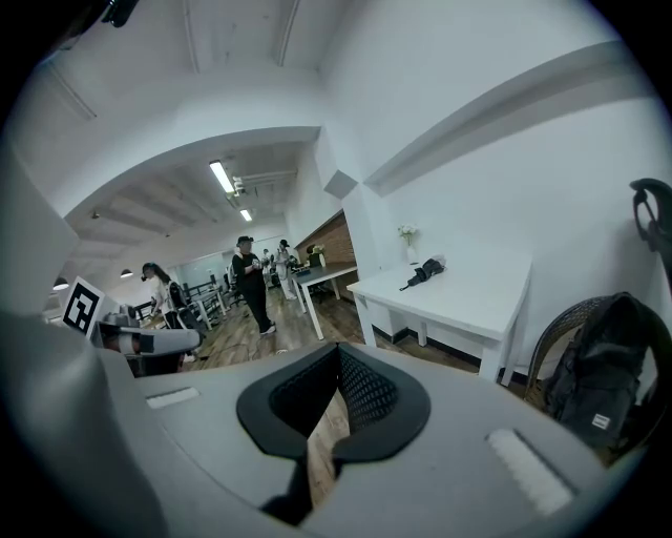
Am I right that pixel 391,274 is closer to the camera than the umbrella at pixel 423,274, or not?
No.
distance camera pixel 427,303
475 mm.
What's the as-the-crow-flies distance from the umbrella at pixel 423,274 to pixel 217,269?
5765 mm.
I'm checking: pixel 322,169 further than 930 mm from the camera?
Yes.
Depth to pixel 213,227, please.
4448 mm.
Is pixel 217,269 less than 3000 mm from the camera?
No.
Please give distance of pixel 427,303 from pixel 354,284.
523 mm.
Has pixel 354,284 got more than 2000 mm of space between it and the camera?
No.
